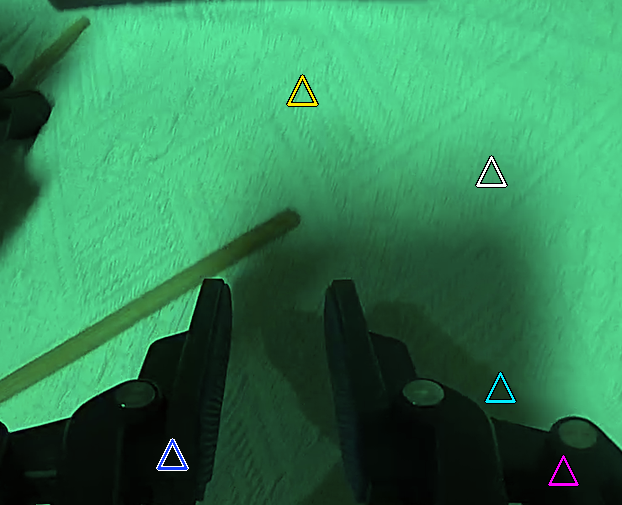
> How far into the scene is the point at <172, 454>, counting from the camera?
7.2 centimeters.
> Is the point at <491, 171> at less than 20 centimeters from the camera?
Yes.
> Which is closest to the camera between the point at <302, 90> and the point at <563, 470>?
The point at <563, 470>.
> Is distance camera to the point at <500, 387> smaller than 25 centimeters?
Yes.
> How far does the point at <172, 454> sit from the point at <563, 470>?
5.8 centimeters.
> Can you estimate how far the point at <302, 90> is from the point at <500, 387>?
10.5 centimeters.
